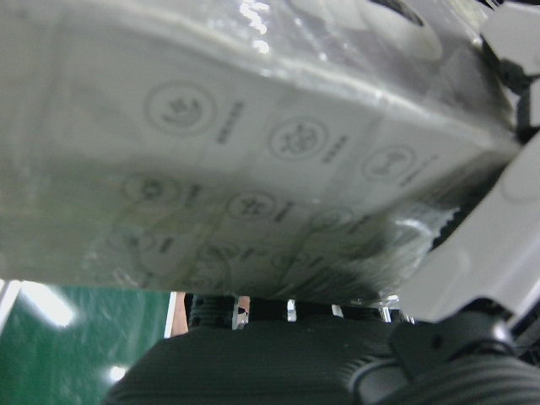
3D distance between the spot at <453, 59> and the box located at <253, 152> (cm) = 7
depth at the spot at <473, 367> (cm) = 7
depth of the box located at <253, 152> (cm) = 8
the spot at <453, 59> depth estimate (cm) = 11
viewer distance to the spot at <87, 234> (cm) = 10
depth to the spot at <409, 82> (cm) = 9
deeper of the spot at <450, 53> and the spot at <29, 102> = spot at <450, 53>
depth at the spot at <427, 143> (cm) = 9
